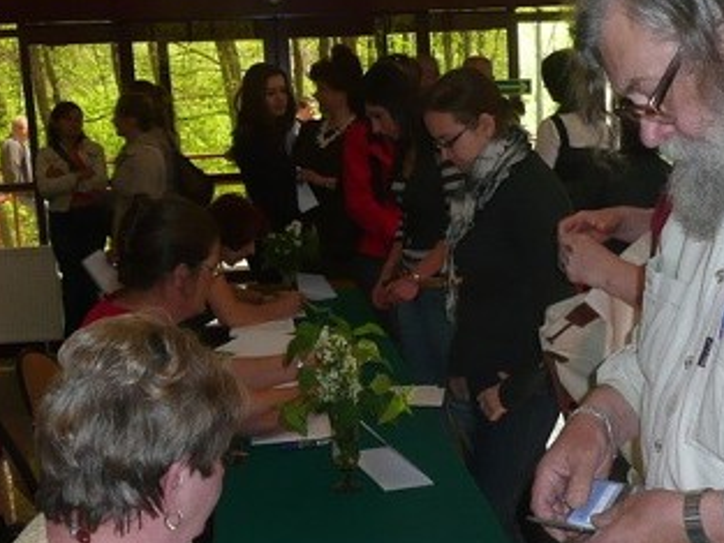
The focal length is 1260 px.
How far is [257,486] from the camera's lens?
9.50ft

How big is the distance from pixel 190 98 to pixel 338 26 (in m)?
1.19

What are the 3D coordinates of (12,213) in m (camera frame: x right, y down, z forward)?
(-2.48, -0.40, 9.20)

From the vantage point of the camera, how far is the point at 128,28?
29.6 feet

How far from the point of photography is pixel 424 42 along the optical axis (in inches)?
362

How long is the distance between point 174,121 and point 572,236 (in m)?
6.61

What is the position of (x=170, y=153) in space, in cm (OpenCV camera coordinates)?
(-116, -71, 779)

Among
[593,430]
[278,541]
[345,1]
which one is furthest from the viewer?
[345,1]

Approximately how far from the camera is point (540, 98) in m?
9.48

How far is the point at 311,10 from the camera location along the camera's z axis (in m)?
9.01

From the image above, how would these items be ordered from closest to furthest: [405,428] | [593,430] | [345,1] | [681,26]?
[681,26], [593,430], [405,428], [345,1]

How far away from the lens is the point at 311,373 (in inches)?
113

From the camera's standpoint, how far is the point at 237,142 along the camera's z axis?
24.0ft

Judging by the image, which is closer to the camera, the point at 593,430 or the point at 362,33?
the point at 593,430

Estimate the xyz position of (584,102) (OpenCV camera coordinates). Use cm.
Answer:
(30, -23, 171)

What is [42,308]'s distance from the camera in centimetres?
883

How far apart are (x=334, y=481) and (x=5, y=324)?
20.9ft

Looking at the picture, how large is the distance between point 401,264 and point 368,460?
2.29 m

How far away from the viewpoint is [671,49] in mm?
1437

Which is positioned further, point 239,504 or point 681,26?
point 239,504

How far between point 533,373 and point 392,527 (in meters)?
1.23

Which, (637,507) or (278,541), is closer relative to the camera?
(637,507)

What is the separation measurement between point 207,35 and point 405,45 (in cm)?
141
